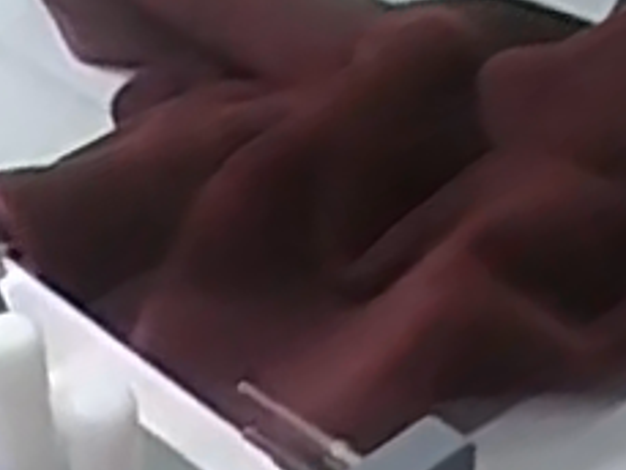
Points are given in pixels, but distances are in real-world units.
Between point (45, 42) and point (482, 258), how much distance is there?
26.1cm

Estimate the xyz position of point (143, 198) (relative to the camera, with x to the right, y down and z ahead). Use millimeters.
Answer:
(-55, -12, 561)

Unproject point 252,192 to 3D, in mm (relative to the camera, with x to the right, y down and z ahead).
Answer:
(-20, -14, 571)

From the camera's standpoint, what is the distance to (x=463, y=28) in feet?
1.971

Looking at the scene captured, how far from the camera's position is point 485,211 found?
544mm

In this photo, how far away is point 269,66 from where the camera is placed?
61.8 cm

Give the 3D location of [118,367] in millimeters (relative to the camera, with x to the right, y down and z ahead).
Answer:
(-51, 35, 454)

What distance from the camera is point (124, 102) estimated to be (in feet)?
2.180

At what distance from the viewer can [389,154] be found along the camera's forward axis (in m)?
0.582

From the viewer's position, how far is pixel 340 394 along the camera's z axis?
0.544m

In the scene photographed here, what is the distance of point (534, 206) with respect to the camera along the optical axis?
54.1 cm

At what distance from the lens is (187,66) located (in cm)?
65.0

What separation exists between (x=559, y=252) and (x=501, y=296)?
2.7 cm

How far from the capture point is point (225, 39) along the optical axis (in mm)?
635

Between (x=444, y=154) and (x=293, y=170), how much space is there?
50 millimetres

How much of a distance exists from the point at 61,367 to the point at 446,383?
0.136 meters

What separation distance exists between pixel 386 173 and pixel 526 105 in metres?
0.053

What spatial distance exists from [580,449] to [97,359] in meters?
0.164
